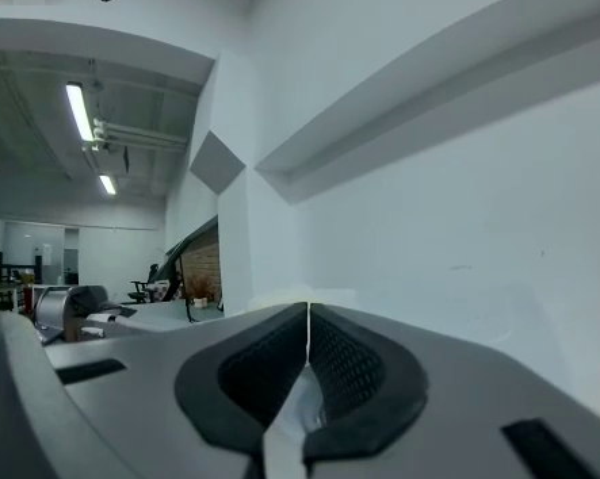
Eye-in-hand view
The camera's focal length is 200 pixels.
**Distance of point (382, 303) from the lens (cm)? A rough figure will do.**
About 54 cm

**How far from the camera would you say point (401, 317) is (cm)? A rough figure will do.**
About 50 cm

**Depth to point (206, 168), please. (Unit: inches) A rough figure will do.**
About 36 in

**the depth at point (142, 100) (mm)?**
About 1935 mm

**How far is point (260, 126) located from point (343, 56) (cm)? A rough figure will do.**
About 44 cm

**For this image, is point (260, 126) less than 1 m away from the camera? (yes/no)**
Yes

